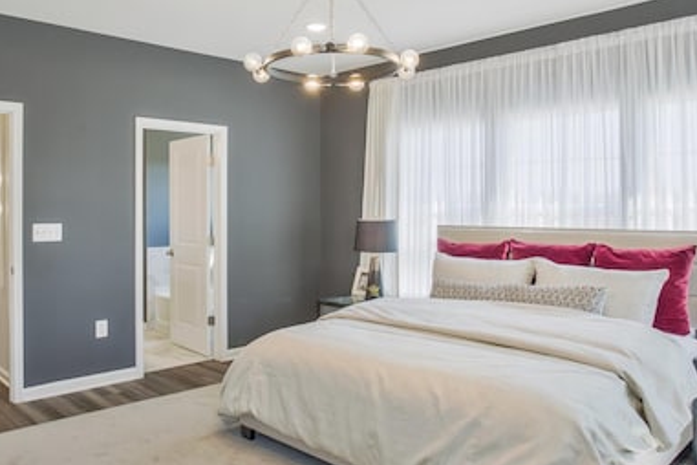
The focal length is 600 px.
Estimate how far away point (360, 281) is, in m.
5.449
